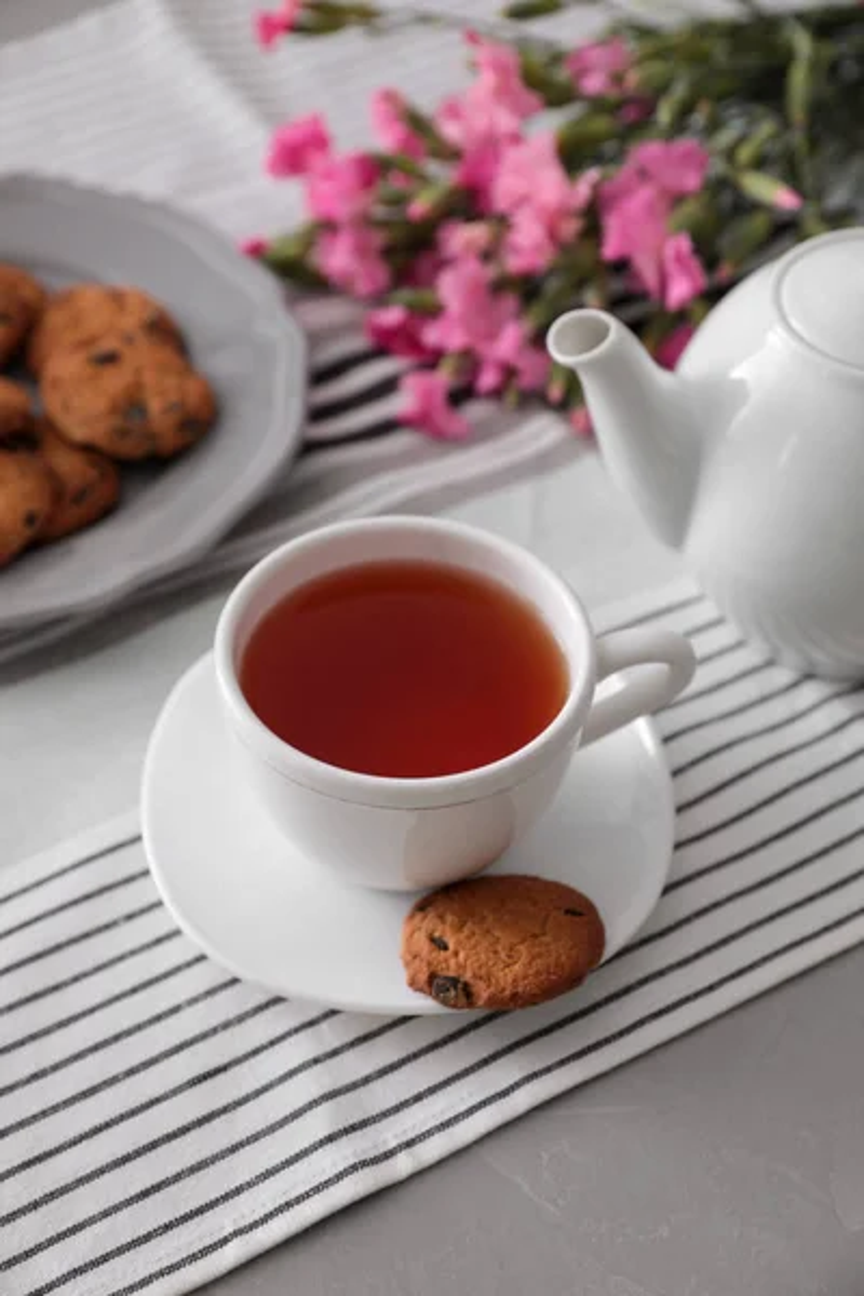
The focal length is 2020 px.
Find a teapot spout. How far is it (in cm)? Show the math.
Location: (636, 417)
Opposite edges: (582, 312), (685, 536)
Size in the image = sqrt((685 - 582)^2 + (536 - 312)^2) = 247 px
Physical size: about 7.1 cm
Distance from the camera = focal length * physical size / size in the image = 2020 * 7.1 / 247 = 58.1 cm
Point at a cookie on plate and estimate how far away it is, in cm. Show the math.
Location: (500, 942)
Opposite edges: (402, 951), (603, 932)
Size in the image = sqrt((603 - 402)^2 + (951 - 932)^2) = 202 px
Physical size: about 5.2 cm
Distance from the camera = focal length * physical size / size in the image = 2020 * 5.2 / 202 = 52.0 cm
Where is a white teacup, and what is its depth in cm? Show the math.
Location: (450, 802)
Opposite edges: (243, 767), (692, 651)
Size in the image = sqrt((692 - 243)^2 + (767 - 651)^2) = 464 px
Physical size: about 11.9 cm
Distance from the camera = focal length * physical size / size in the image = 2020 * 11.9 / 464 = 51.8 cm
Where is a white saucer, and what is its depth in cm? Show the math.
Location: (359, 923)
Opposite edges: (152, 867), (670, 854)
Size in the image = sqrt((670 - 152)^2 + (867 - 854)^2) = 518 px
Physical size: about 14.2 cm
Distance from the camera = focal length * physical size / size in the image = 2020 * 14.2 / 518 = 55.4 cm
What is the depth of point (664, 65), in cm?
70.8
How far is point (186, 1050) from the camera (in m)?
0.533
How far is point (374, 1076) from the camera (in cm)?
53.1
